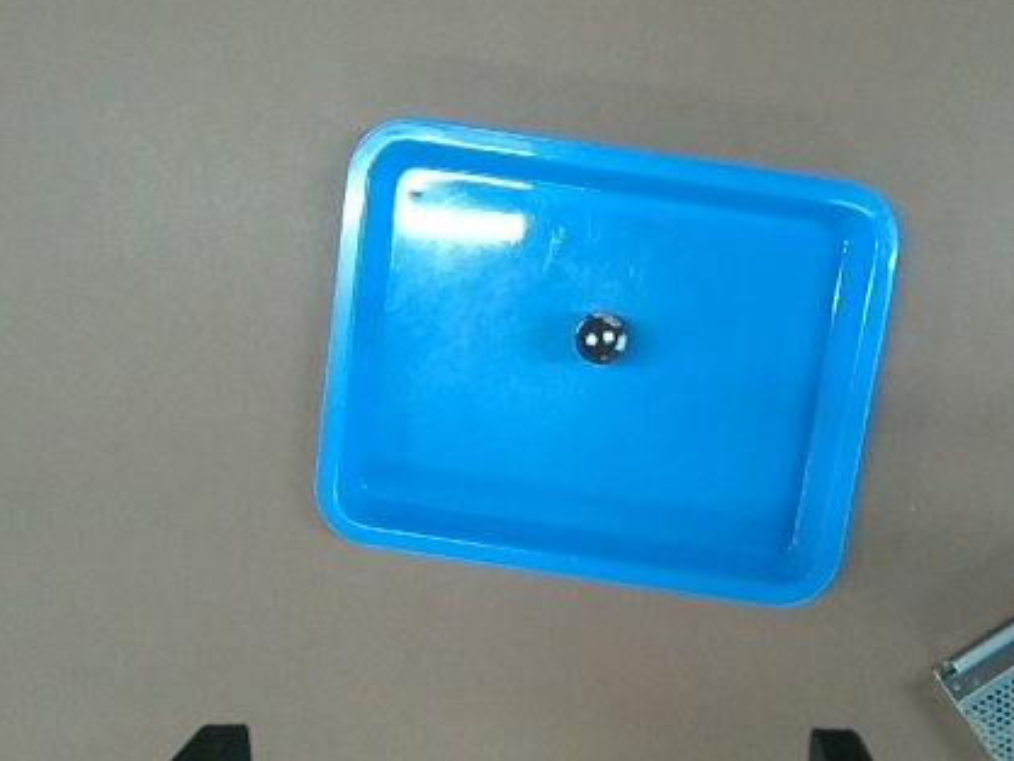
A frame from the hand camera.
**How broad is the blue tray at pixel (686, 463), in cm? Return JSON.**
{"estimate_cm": 33.3}

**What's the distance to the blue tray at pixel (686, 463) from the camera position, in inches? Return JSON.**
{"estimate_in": 24.2}

